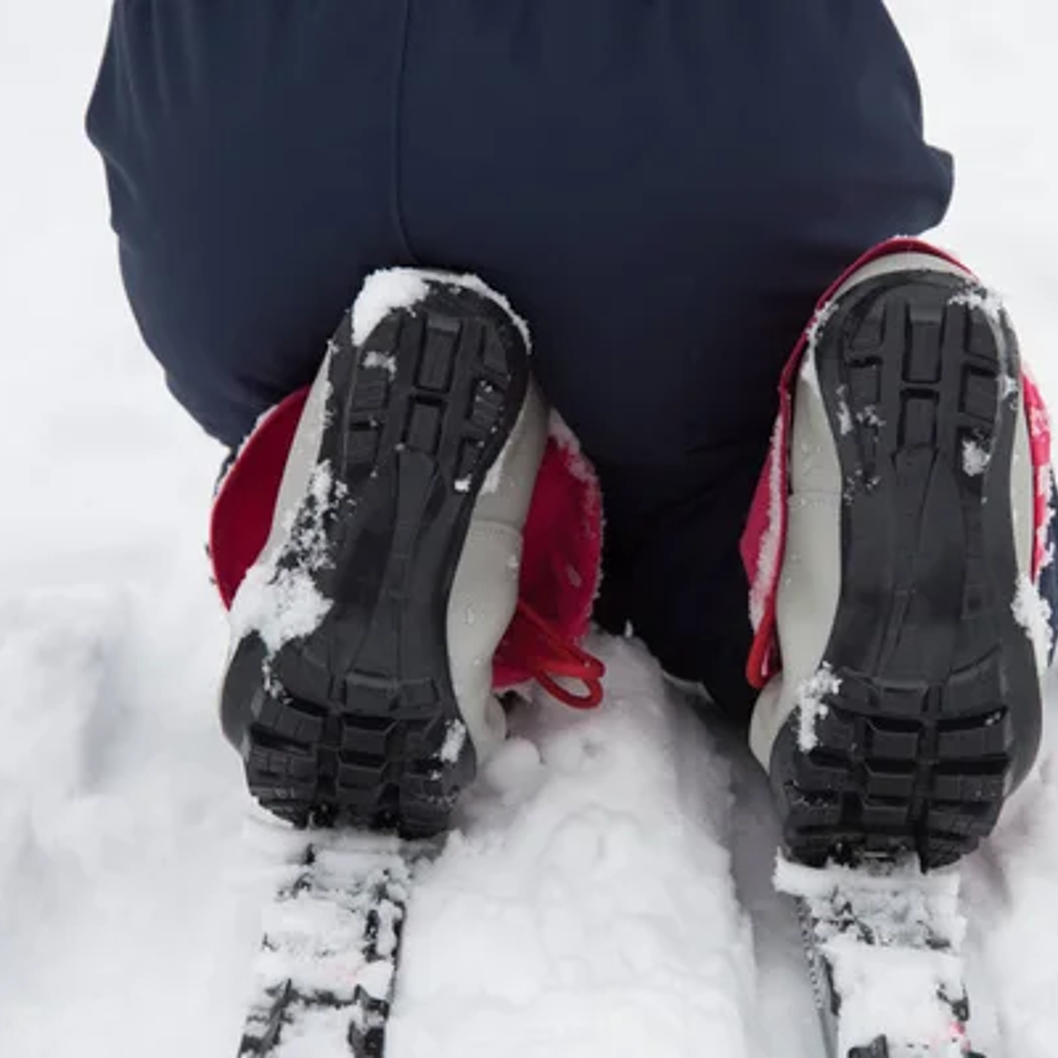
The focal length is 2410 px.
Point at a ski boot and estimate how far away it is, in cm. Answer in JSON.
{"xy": [387, 562], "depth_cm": 107.7}
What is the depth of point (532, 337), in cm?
113.3
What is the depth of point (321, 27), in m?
1.062
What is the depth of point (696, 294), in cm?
110.7
